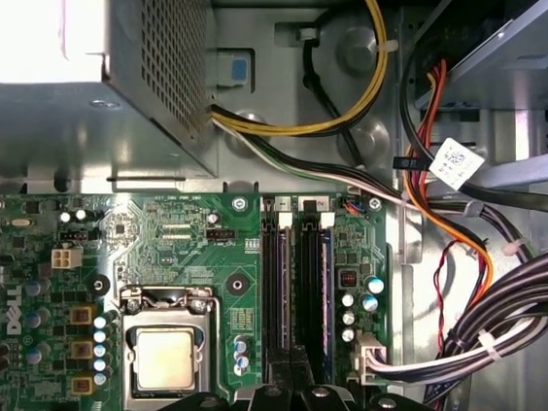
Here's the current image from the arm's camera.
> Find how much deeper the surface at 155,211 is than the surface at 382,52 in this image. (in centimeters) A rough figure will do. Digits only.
4
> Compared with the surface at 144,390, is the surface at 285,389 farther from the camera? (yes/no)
No
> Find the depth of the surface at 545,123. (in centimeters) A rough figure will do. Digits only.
22
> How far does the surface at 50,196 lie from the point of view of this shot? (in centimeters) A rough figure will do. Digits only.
20
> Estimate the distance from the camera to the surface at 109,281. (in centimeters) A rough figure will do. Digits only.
20
